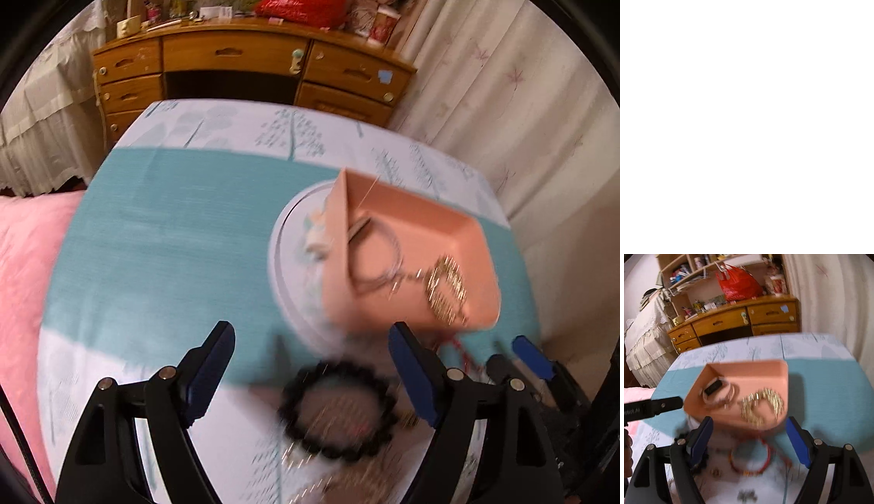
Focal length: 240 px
What distance separates the cloth at pixel 175,240 from the camera (centimeters)? Answer: ~18.0 centimetres
depth from camera for the spot at pixel 405,345
(Unit: centimeters) Answer: ~8.9 centimetres
Checking: how far is the spot at pixel 453,198 from the cloth at pixel 175,240 (centimeters)? Answer: ~36.5 centimetres
Which one is closer up, the spot at pixel 241,360 or the spot at pixel 198,198? Answer: the spot at pixel 241,360
The spot at pixel 321,466 is how far from the camera (centimeters)? Answer: ~13.0 centimetres
is the spot at pixel 257,384 further away than 10 centimetres from cam
Reply YES or NO. Answer: YES
Range to the spot at pixel 211,160 (centimeters)? Answer: ~22.7 centimetres
depth from camera for the spot at pixel 453,198
(Unit: centimeters) Answer: ~30.5 centimetres
